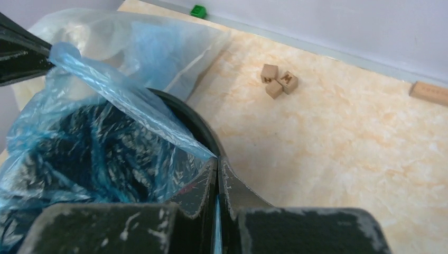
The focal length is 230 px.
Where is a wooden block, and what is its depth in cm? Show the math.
Pixel: (269, 72)
Opposite edges: (267, 83), (270, 64)
Size in the image = √((270 − 267)² + (83 − 64)²) = 19 px
Real size ≈ 3.8 cm
Distance = focal length × real size ÷ size in the image = 230 × 3.8 ÷ 19 = 46.0 cm
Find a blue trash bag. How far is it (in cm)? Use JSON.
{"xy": [103, 148], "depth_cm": 27.9}
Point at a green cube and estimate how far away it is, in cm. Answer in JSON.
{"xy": [198, 12], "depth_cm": 63.5}
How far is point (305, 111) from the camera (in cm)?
45.9
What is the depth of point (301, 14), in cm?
47.2
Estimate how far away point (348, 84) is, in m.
0.456
